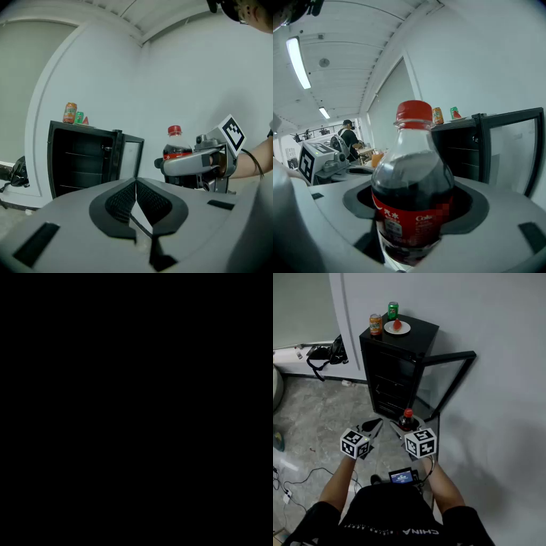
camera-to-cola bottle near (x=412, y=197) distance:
0.2 feet.
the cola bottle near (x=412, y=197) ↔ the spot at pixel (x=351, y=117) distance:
16.1 feet.
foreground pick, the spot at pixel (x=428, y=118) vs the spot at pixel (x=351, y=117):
The spot at pixel (x=428, y=118).
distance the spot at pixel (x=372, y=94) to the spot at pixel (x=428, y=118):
9.9 feet.
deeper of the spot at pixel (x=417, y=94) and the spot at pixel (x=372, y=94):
The spot at pixel (x=372, y=94).
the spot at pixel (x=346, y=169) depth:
0.5 feet.
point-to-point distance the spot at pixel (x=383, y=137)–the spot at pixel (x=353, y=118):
8.6 feet.
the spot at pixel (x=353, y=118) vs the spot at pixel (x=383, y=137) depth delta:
3.8 feet.
